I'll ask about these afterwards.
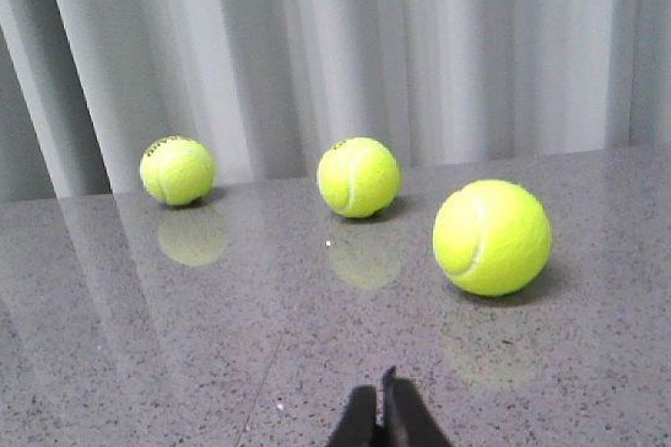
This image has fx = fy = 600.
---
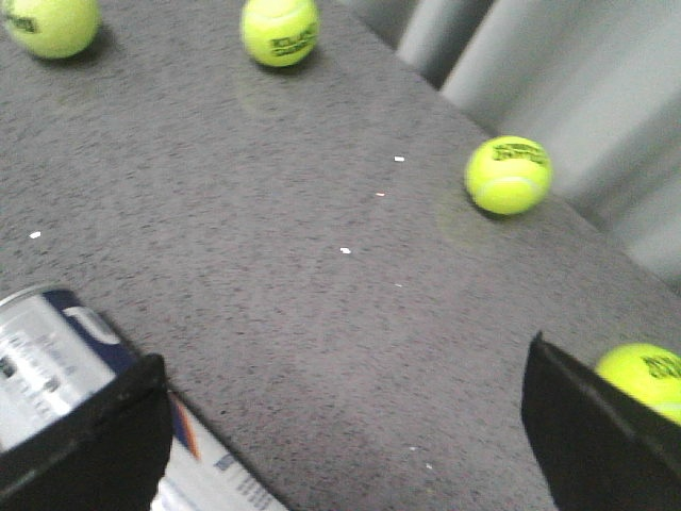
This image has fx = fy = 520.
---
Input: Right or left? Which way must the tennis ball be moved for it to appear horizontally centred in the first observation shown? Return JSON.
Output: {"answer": "left"}
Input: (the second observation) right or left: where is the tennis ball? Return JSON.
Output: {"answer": "right"}
